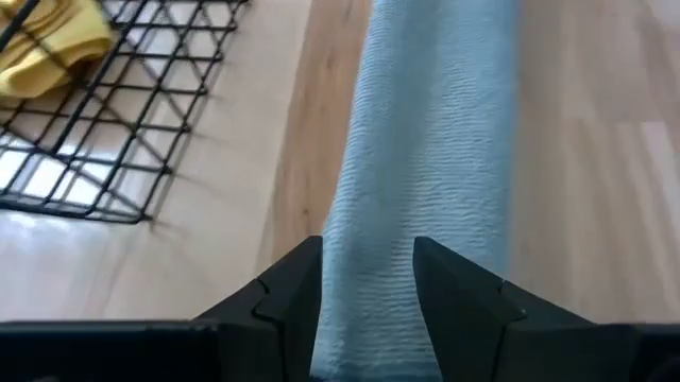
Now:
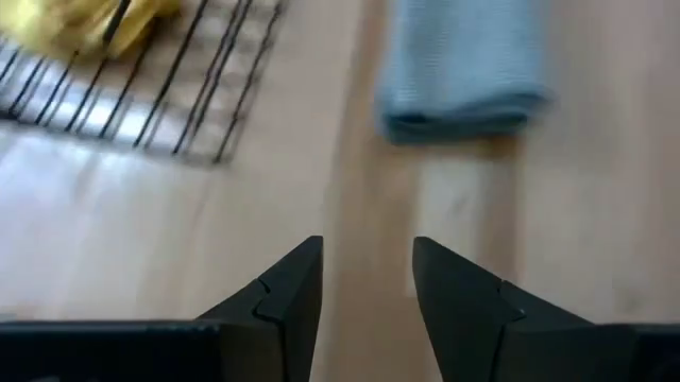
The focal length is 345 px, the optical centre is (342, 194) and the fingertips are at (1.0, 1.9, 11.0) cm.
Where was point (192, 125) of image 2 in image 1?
[113, 182]
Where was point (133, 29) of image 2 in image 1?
[49, 77]
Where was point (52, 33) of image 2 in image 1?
out of view
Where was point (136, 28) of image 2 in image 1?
[53, 75]
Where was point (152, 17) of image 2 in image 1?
[75, 63]
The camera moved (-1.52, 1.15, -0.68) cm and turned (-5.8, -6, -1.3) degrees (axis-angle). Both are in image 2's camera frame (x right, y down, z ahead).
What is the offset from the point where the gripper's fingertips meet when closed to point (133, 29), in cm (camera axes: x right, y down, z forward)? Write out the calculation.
Same point in image 1: (49, 77)
Lens distortion: small
Without the rotation = (49, 77) rotated by (5.8, 6, 1.3) degrees = (99, 42)
Parallax in x = 99 − 133 = -34 px
Pixels from centre = 99 − 342 = -243 px
Depth = (focal length × move right − pixels from centre × move ahead) ÷ parallax = (345 × (-1.52) − (-243) × (-0.68)) ÷ (-34) = (-524.4 − 165.24) ÷ (-34) = -689.64 ÷ (-34) = 20.3 cm
Right of the camera ≈ -12.5 cm
Down from the camera ≈ -9.9 cm
Offset = (right, down, depth) − fingertips = (-12.5, -9.9, 20.3) − (1.0, 1.9, 11.0) = (-13.5, -11.8, 9.3) cm
Between the fingers? no
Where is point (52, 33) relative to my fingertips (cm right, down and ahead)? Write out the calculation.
Same point in image 1: out of view, so can't triangulate
Depth by eye ≈ 20.3 cm
Right of the camera ≈ -17.3 cm
Down from the camera ≈ -9.6 cm
Offset = (right, down, depth) − fingertips = (-17.3, -9.6, 20.3) − (1.0, 1.9, 11.0) = (-18.3, -11.5, 9.3) cm
Between the fingers? no
